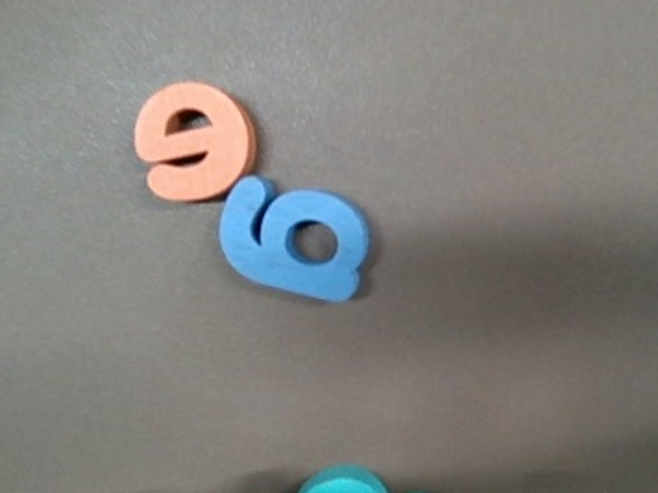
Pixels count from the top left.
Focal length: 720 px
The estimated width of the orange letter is 2.8 centimetres.
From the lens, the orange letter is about 15.9 centimetres away.
